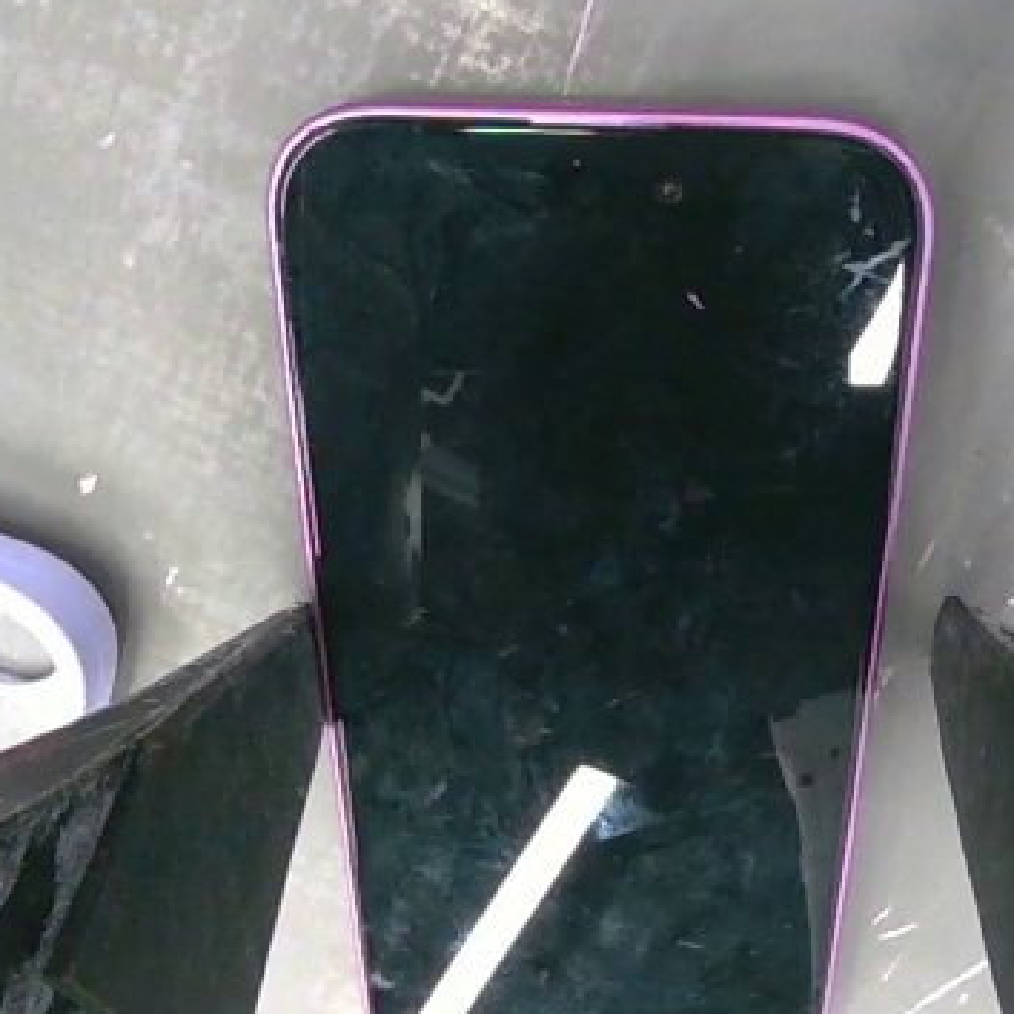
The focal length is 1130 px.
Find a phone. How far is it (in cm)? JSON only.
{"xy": [597, 348], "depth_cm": 12.8}
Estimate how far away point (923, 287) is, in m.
0.13
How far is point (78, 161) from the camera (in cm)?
12.5
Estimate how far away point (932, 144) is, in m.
0.12
